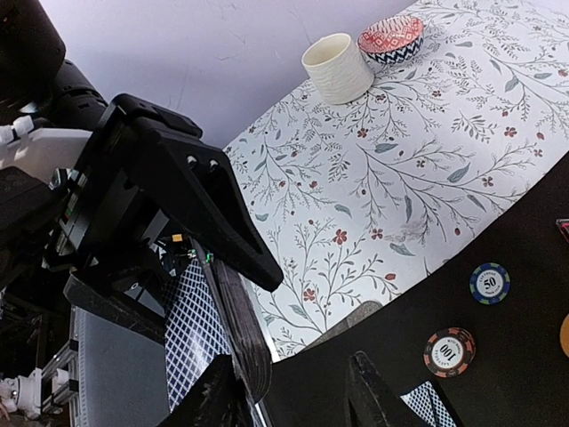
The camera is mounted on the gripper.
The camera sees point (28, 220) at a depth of 65 mm.
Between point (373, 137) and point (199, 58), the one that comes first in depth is point (373, 137).
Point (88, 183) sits 110 mm from the camera.
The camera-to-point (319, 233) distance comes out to 376 mm.
